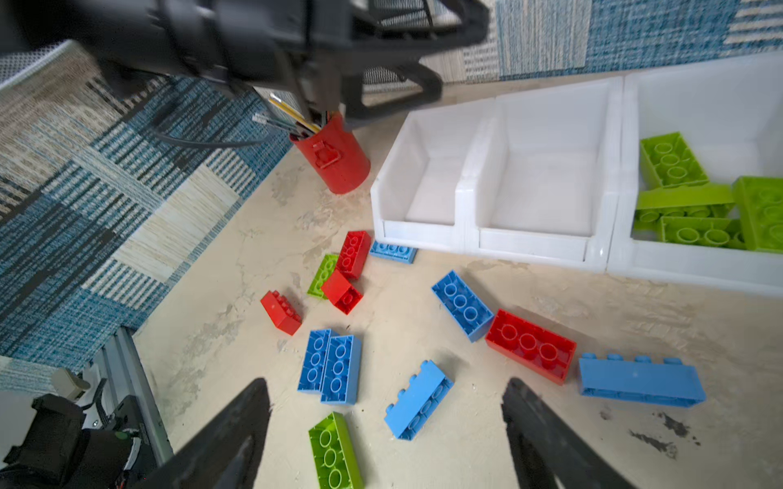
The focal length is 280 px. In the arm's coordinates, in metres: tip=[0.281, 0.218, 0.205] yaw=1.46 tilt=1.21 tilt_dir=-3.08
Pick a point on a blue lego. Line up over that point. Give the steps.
Blue lego: at (420, 399)
Where the gripper would land: (480, 451)
Error right in the image ≈ -0.038 m
Error up in the image ≈ 0.033 m
Image right, in the arm's axes = (cos(yaw), sin(yaw)) = (cos(1.46), sin(1.46)) = (0.111, 0.994)
Image up, in the arm's axes = (-sin(yaw), cos(yaw)) = (-0.994, 0.111)
Move = error right × image right + error up × image up = -0.038 × (0.111, 0.994) + 0.033 × (-0.994, 0.111) = (-0.037, -0.034) m
New position = tip + move = (0.281, 0.218) + (-0.037, -0.034) = (0.244, 0.184) m
Length of the move = √((-0.037)² + (-0.034)²) = 0.050 m
Already lined up (within 0.02 m)? 0.050 ≥ 0.02, so no
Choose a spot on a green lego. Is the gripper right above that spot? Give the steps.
Green lego: at (330, 260)
Where the gripper would land: (480, 451)
Error right in the image ≈ -0.164 m
Error up in the image ≈ 0.220 m
Image right, in the arm's axes = (cos(yaw), sin(yaw)) = (cos(1.46), sin(1.46)) = (0.111, 0.994)
Image up, in the arm's axes = (-sin(yaw), cos(yaw)) = (-0.994, 0.111)
Move = error right × image right + error up × image up = -0.164 × (0.111, 0.994) + 0.220 × (-0.994, 0.111) = (-0.237, -0.139) m
New position = tip + move = (0.281, 0.218) + (-0.237, -0.139) = (0.044, 0.079) m
Length of the move = √((-0.237)² + (-0.139)²) = 0.275 m
Lined up (within 0.02 m)? 0.275 ≥ 0.02, so no
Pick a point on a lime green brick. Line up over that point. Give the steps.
Lime green brick: at (330, 439)
Where the gripper would land: (480, 451)
Error right in the image ≈ -0.134 m
Error up in the image ≈ 0.012 m
Image right, in the arm's axes = (cos(yaw), sin(yaw)) = (cos(1.46), sin(1.46)) = (0.111, 0.994)
Image up, in the arm's axes = (-sin(yaw), cos(yaw)) = (-0.994, 0.111)
Move = error right × image right + error up × image up = -0.134 × (0.111, 0.994) + 0.012 × (-0.994, 0.111) = (-0.027, -0.132) m
New position = tip + move = (0.281, 0.218) + (-0.027, -0.132) = (0.254, 0.086) m
Length of the move = √((-0.027)² + (-0.132)²) = 0.135 m
Already lined up (within 0.02 m)? 0.135 ≥ 0.02, so no
